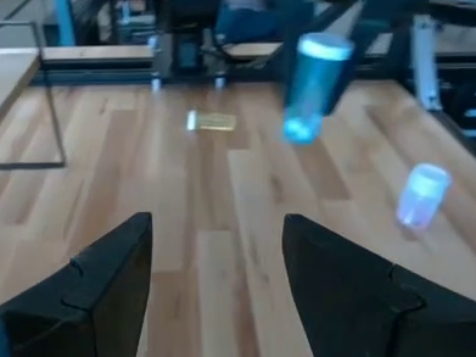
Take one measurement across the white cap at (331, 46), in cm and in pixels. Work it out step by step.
Physical span ~ 3.0 cm
Opposite edges: (298, 41), (352, 50)
Span in the image = sqrt((352 - 298)**2 + (50 - 41)**2) = 55 px
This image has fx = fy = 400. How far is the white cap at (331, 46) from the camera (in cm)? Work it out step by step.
Depth = focal length * physical span / span in the image = 400 * 3.0 / 55 = 21.8 cm
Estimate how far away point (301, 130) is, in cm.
24.6
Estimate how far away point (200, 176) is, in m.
0.485
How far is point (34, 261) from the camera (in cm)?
38.2
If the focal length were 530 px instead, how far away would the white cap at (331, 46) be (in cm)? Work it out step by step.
Depth = focal length * physical span / span in the image = 530 * 3.0 / 55 = 28.9 cm
